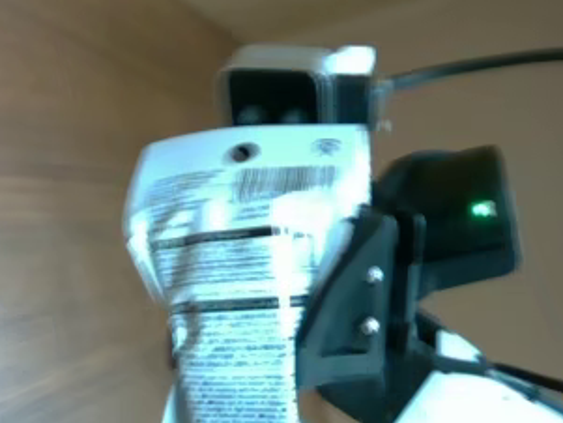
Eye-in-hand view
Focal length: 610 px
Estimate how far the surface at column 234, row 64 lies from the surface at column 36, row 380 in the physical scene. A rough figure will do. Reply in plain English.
Best guess: 28 cm.
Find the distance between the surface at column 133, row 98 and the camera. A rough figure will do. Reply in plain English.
61 cm from the camera.
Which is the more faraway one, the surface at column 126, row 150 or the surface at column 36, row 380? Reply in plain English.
The surface at column 126, row 150 is the more distant one.
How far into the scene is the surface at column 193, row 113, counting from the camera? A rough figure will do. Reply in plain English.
About 74 cm.
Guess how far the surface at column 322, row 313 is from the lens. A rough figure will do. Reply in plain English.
I'd say 19 cm.
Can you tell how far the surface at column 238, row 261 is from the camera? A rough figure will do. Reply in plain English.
Roughly 18 cm.
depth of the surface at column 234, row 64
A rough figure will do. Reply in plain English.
It's about 23 cm away.
